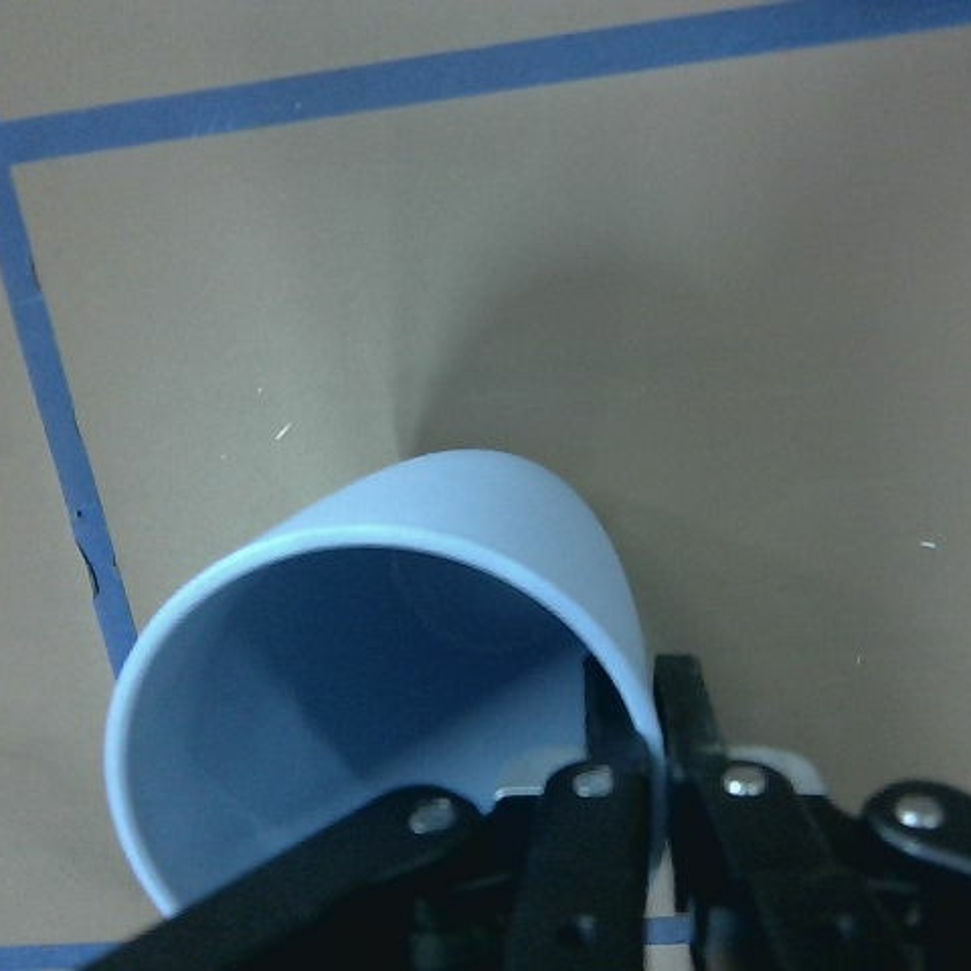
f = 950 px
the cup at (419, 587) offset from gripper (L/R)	left 5 cm
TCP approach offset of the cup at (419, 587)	8 cm
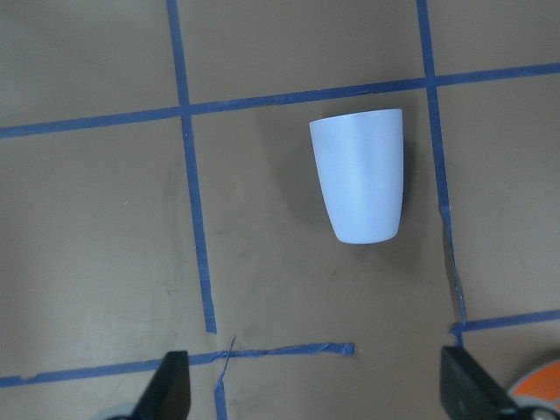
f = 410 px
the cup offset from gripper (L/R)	right 5 cm
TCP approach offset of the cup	17 cm
